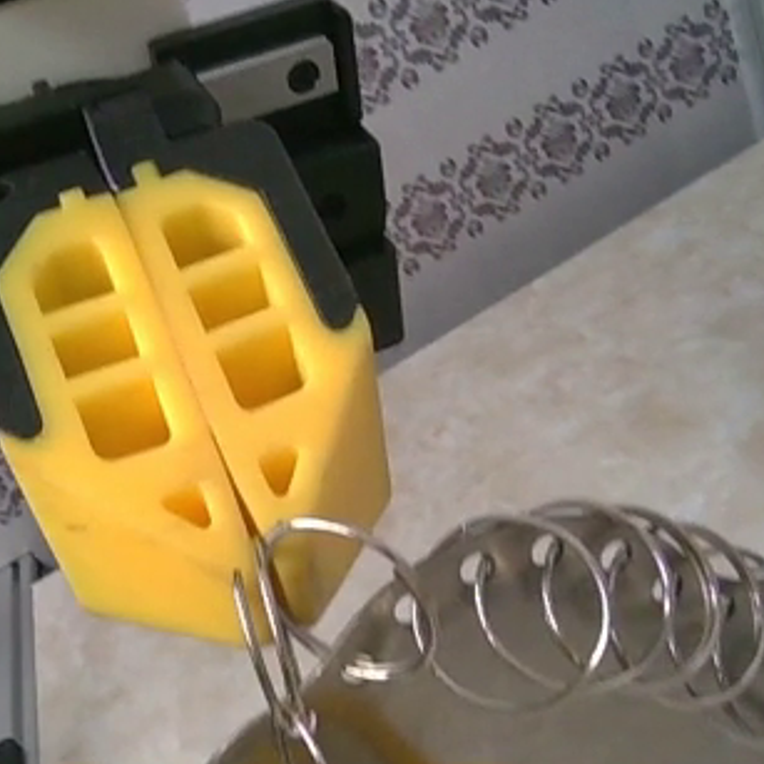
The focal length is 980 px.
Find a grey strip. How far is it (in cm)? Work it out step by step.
Position in the image: (568, 133)
Edges: (542, 103), (584, 171)
Span in pixels = √((584 − 542)² + (171 − 103)²) = 80 px
Physical span ≈ 6.7 cm
Depth = focal length × physical span ÷ span in pixels = 980 × 6.7 ÷ 80 = 82.1 cm
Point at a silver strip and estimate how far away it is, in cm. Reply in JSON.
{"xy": [292, 75], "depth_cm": 17.2}
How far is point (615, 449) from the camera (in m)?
0.579
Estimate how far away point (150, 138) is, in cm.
14.5
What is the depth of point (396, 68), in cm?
72.2
